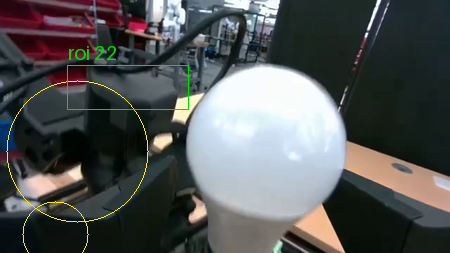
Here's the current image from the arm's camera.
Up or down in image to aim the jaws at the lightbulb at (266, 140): up
